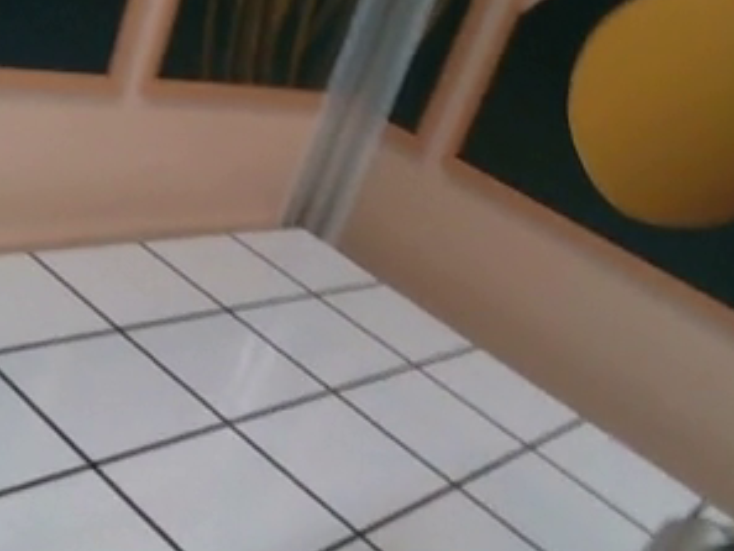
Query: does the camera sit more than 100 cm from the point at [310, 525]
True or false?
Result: False.
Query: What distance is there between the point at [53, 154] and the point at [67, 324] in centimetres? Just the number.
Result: 14.8
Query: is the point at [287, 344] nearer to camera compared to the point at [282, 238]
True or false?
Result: True.
